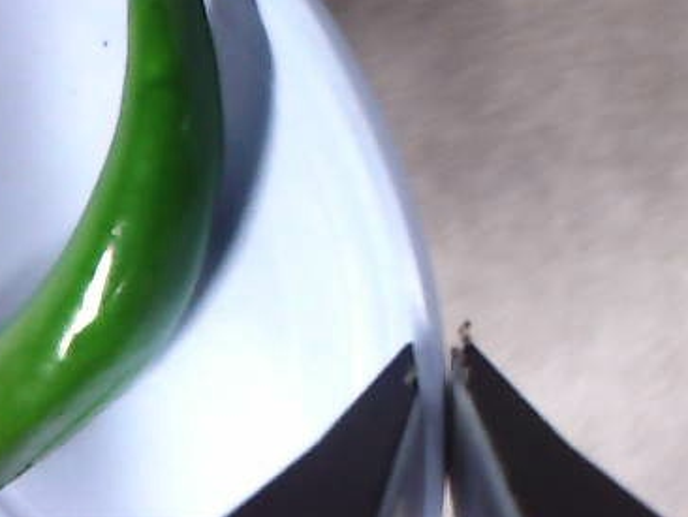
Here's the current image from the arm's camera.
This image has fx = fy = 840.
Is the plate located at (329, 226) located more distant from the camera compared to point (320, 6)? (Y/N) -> Y
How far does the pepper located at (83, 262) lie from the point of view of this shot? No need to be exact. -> The pepper located at (83, 262) sits about 16cm away.
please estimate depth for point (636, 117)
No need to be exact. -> 21cm, roughly.
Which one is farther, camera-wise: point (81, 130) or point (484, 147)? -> It's point (484, 147).
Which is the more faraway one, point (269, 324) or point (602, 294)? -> Probably point (602, 294).
